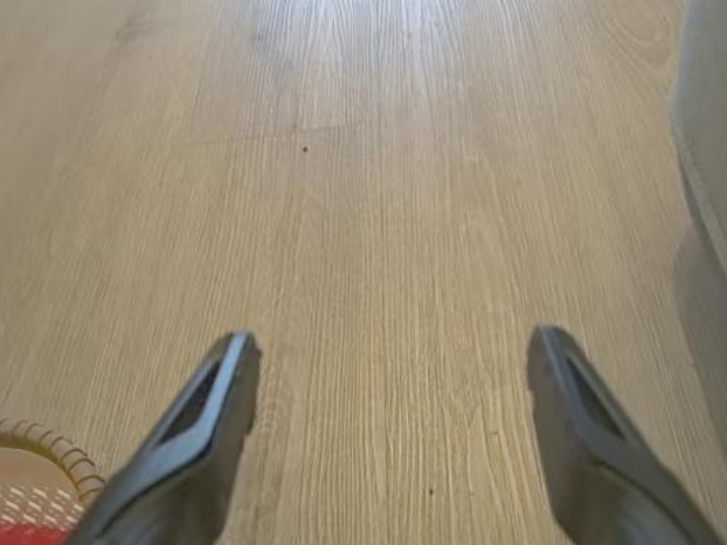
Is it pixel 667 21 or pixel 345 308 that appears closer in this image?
pixel 345 308

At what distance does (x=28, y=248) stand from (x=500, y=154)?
403mm

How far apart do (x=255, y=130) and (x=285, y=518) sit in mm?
349

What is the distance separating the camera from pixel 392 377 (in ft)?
1.439

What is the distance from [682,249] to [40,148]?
580 mm

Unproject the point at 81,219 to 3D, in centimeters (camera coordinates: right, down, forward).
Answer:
(-24.2, -4.6, 58.7)

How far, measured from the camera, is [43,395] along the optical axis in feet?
1.592

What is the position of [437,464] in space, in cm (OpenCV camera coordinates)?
(4.3, 11.2, 40.0)

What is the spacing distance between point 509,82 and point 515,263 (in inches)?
7.87

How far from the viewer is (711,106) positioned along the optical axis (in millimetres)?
309

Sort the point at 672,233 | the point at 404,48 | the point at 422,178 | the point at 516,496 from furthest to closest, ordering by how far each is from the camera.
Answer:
the point at 404,48, the point at 422,178, the point at 672,233, the point at 516,496

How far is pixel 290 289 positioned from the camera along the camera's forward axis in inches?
19.59

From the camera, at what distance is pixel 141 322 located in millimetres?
506

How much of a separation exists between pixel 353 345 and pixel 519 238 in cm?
14.2

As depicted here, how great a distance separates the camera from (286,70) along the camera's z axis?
2.162 ft

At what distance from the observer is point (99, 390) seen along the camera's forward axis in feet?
1.565

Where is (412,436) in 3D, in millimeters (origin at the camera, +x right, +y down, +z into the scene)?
(30, 99, 413)

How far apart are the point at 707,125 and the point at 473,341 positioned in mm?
195

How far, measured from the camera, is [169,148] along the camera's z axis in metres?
0.621

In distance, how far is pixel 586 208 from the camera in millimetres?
488

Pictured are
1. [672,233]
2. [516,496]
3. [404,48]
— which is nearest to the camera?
[516,496]

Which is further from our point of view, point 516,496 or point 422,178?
point 422,178

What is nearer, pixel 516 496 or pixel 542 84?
pixel 516 496
